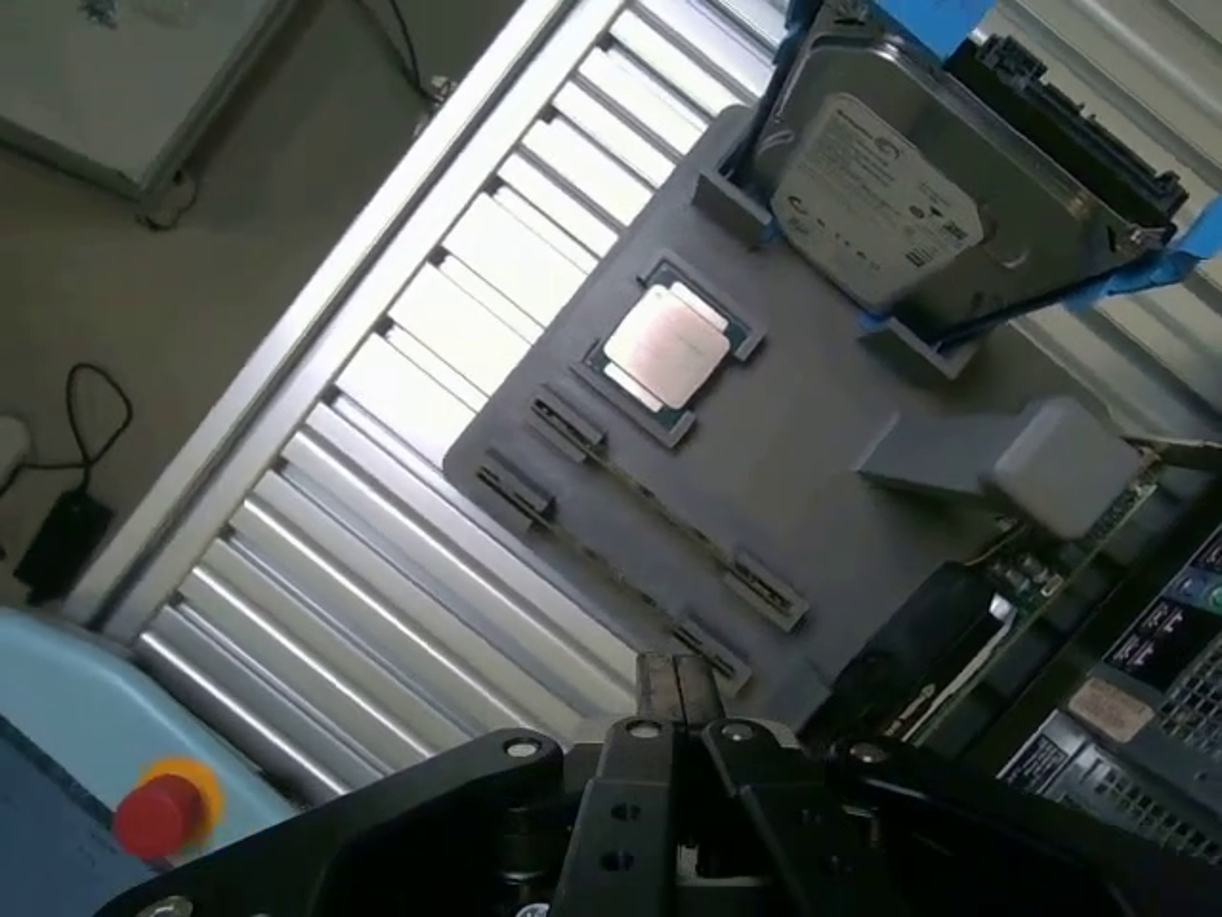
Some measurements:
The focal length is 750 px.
Query: If this image were mirrored left-to-right, would the hard drive then be to the left or right of the grey plastic holder block at (757, 476)?
Result: Left.
Query: To set a cup at the far right of the pair in the image, next to which object should it go, the hard drive or the grey plastic holder block at (757, 476)?
Result: The hard drive.
Query: With one ping from a sonar on the camera, would it pick up the echo off the grey plastic holder block at (757, 476) before the one off the hard drive?
Result: No.
Query: To bring the camera into contact with one of the grey plastic holder block at (757, 476) or the hard drive, which needs more travel?
Result: The grey plastic holder block.
